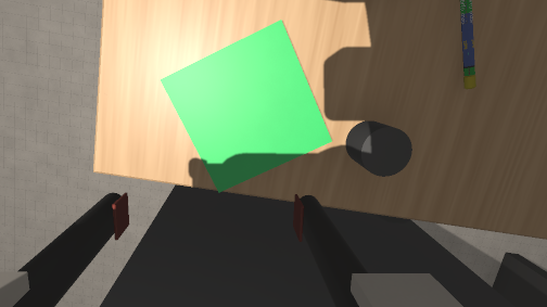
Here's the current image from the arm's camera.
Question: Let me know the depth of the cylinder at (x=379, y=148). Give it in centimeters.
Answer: 22.3

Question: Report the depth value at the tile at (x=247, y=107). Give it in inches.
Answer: 9.3

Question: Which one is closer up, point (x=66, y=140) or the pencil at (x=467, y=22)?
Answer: pencil at (x=467, y=22)

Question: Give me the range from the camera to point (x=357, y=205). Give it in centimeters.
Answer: 26.9

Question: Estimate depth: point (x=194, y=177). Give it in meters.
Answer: 0.249

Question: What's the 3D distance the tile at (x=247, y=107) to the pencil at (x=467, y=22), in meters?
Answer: 0.167

